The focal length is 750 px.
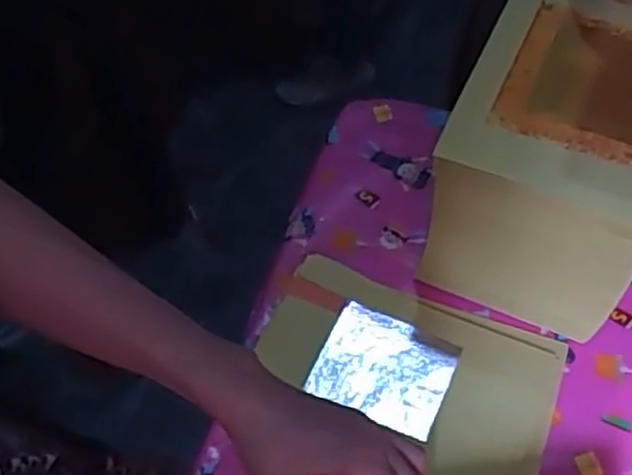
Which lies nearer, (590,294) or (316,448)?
(316,448)

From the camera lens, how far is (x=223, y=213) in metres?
1.61

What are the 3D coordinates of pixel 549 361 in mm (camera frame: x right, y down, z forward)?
(194, 103, 600)

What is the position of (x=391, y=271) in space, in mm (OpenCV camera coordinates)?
(68, 31, 671)

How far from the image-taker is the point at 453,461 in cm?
56.3

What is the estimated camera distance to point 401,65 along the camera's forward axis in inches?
79.52

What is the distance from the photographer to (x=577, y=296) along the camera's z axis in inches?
21.90

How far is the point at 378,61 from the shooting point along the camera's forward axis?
204.9cm

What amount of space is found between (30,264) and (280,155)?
1.24 m

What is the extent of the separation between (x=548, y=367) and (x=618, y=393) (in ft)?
0.21

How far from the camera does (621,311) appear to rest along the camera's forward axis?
0.63 metres

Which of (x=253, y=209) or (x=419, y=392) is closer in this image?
(x=419, y=392)

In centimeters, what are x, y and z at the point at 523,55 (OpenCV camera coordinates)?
(15.6, -13.7, 55.6)

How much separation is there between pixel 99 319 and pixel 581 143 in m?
0.33

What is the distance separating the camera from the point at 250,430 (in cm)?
42.4

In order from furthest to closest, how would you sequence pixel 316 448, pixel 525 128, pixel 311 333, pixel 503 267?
pixel 311 333 > pixel 503 267 > pixel 525 128 > pixel 316 448

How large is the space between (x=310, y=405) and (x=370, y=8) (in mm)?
1662

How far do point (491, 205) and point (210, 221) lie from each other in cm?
114.6

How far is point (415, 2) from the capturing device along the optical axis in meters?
1.90

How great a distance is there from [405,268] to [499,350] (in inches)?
4.51

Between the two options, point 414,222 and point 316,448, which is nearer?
point 316,448

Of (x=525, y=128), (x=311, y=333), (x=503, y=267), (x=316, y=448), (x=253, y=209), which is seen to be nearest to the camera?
(x=316, y=448)

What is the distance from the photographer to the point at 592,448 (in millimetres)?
570
